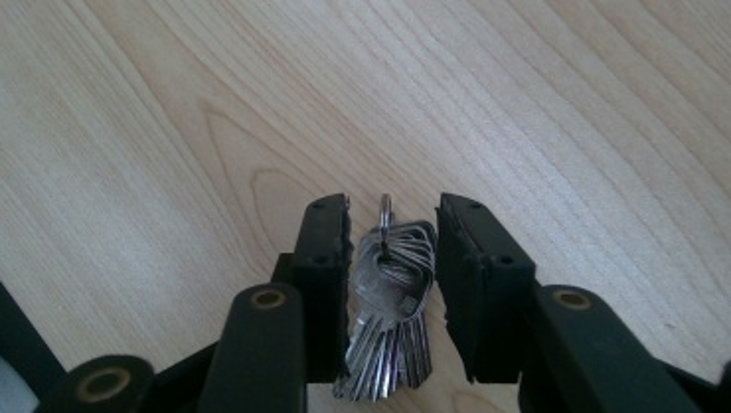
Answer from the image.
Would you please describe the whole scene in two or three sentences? A two-jawed black gripper reaches in from the bottom of the view, with its jaws on either side of a bunch of silvery metal keys on a ring. Beneath them is a pale surface with a visible wood grain, and the rest of that surface looks clear.
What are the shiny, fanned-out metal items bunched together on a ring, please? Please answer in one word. Keys
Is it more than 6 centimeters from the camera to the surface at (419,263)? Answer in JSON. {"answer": true}
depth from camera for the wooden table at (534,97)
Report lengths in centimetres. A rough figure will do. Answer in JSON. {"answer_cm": 14}
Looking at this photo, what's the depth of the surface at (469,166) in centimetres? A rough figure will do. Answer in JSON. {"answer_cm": 14}
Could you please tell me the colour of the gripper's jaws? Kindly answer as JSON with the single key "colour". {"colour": "black"}
